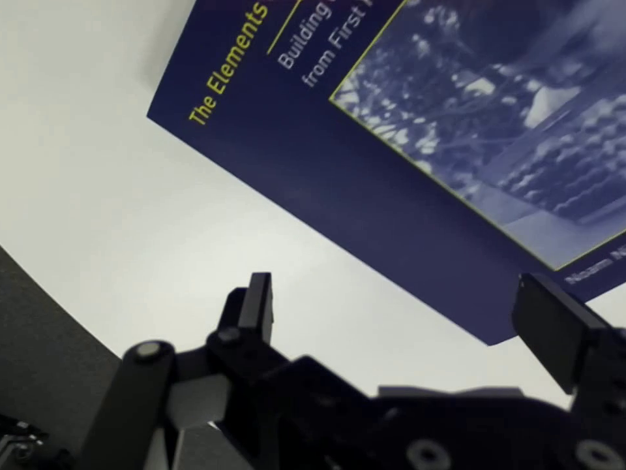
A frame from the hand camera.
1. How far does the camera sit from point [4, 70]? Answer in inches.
9.4in from the camera.
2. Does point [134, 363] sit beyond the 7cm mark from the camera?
Yes
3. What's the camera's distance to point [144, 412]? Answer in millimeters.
It's roughly 86mm from the lens.
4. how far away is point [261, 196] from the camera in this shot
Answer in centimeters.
It's about 25.5cm away.
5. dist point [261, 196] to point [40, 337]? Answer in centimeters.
Around 217.9cm.
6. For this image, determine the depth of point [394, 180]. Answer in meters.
0.211m.
